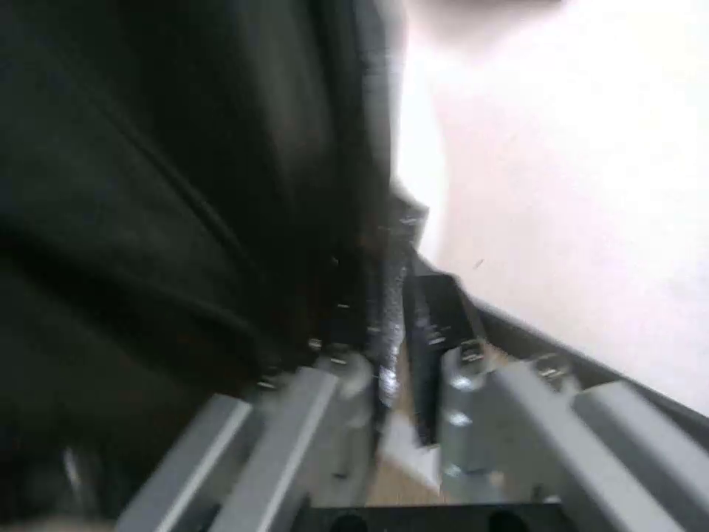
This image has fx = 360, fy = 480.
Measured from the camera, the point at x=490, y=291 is 0.540 m away.
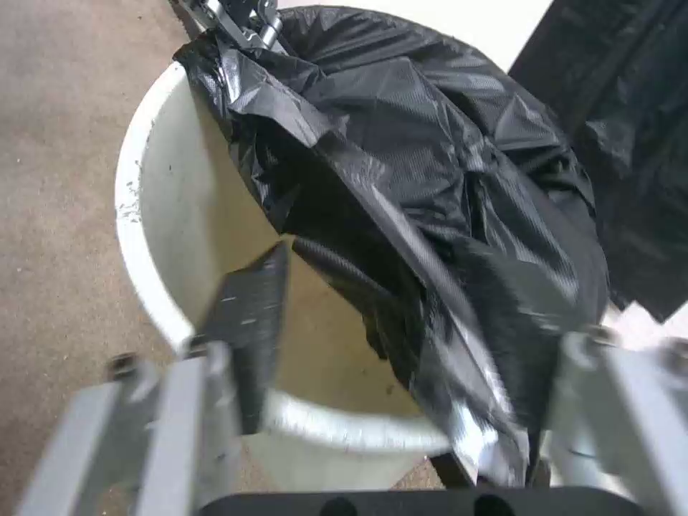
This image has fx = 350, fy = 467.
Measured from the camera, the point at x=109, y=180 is 0.684 m away.
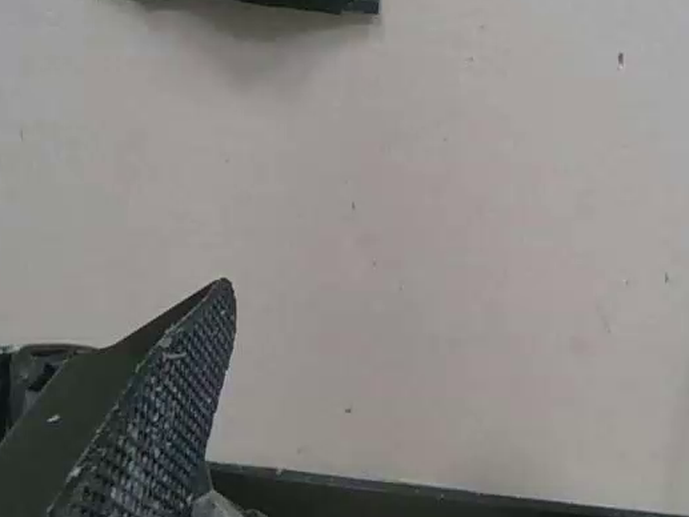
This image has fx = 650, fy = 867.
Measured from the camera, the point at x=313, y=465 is 0.653 m away.
